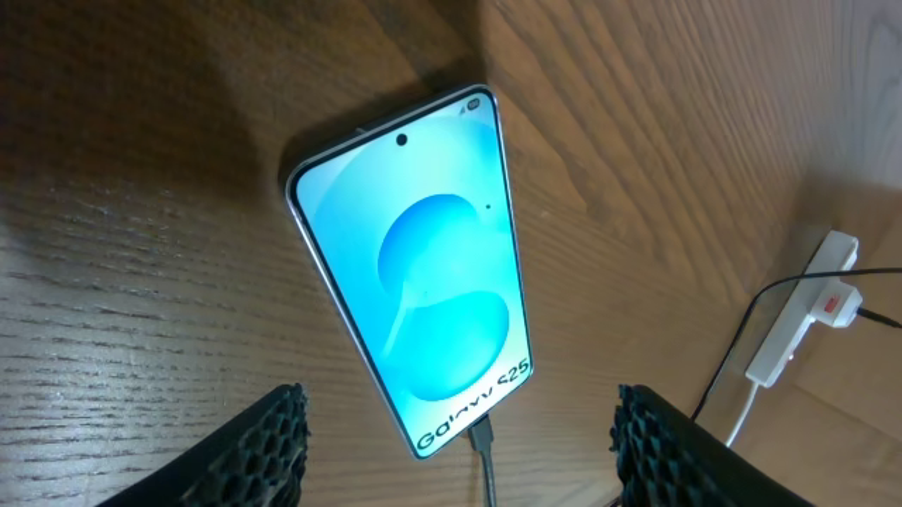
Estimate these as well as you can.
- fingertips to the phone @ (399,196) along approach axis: 6 cm
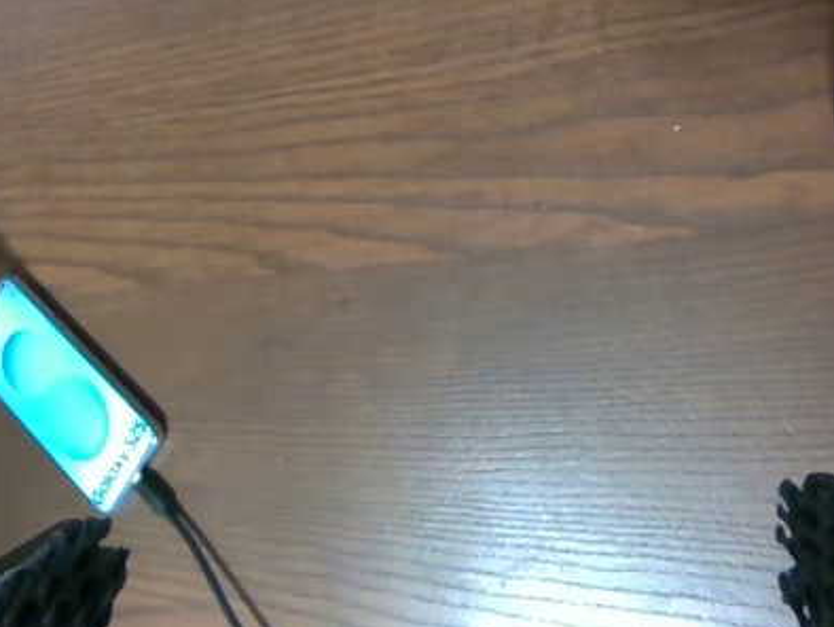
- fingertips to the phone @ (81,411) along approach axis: 25 cm
